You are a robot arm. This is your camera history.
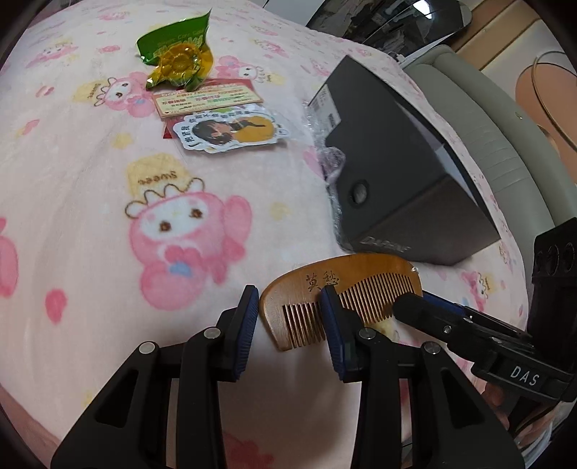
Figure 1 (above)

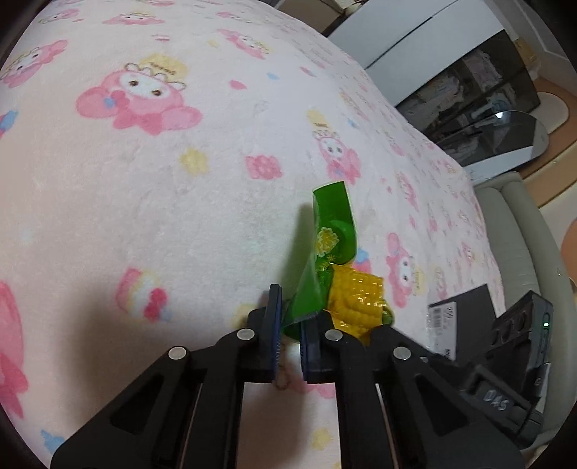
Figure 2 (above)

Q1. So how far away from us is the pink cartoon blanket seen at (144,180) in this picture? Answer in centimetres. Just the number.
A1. 9.1

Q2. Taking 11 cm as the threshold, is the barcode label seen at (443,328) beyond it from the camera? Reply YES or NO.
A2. YES

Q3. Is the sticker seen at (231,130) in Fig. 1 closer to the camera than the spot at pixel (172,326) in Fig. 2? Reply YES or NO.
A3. NO

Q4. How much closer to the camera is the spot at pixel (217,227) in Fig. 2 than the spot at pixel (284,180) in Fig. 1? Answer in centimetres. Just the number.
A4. 6.2

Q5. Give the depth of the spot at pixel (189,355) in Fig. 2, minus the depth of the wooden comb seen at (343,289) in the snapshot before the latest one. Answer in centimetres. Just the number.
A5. -6.6

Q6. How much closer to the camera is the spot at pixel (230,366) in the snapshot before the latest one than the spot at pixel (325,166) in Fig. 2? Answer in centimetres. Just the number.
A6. 14.4

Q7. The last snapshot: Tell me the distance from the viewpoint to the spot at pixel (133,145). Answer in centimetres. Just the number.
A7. 9.0

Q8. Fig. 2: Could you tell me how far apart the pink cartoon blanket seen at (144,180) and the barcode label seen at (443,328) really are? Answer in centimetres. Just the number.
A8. 36.1

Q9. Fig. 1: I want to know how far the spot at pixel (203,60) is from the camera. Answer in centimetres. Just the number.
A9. 17.8

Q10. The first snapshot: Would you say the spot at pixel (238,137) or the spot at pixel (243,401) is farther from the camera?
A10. spot at pixel (238,137)

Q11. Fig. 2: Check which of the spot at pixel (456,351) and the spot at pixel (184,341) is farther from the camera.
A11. spot at pixel (456,351)

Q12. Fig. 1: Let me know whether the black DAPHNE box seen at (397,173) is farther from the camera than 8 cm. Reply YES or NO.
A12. YES

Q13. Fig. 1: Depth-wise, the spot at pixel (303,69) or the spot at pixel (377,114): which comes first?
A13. spot at pixel (377,114)

